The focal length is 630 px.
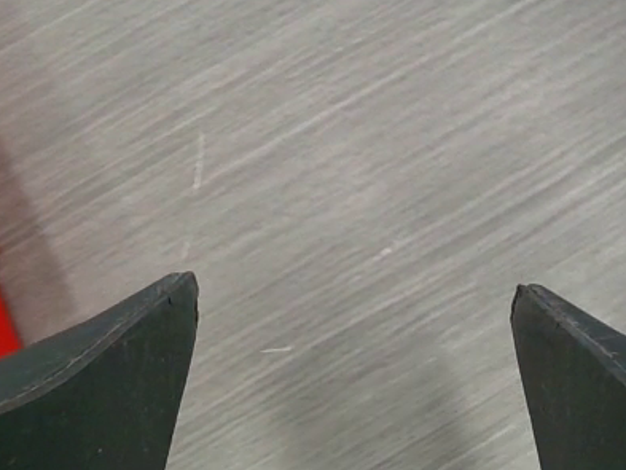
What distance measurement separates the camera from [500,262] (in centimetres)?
24.5

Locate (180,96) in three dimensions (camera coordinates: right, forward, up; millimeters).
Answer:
(-62, 300, 66)

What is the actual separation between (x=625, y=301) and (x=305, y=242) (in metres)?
0.130

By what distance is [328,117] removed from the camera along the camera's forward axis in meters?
0.281

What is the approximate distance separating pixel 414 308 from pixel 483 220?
1.81 inches

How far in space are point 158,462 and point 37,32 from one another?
0.275 m

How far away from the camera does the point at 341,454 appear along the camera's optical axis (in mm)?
237

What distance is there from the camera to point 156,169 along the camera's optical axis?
0.291 m

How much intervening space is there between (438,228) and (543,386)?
13.6 centimetres

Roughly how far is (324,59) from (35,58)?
0.150 meters

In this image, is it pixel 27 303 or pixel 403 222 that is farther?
pixel 27 303

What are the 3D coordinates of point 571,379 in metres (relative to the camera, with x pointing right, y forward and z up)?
(0.045, 0.107, -0.026)

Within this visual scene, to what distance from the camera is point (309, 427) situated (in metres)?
0.242

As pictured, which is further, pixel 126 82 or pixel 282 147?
pixel 126 82

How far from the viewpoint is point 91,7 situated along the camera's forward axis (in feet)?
1.078

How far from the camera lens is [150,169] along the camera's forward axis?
0.292m

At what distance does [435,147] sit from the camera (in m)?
0.265

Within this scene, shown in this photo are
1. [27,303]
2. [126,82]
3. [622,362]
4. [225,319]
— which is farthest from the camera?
[126,82]

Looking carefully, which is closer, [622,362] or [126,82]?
[622,362]

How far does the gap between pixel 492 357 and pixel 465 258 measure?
0.132 feet

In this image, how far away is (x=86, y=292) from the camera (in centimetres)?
28.0

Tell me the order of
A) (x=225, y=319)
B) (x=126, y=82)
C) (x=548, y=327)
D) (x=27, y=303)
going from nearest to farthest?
1. (x=548, y=327)
2. (x=225, y=319)
3. (x=27, y=303)
4. (x=126, y=82)

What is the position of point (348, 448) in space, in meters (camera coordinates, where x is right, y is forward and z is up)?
(0.014, 0.237, -0.081)
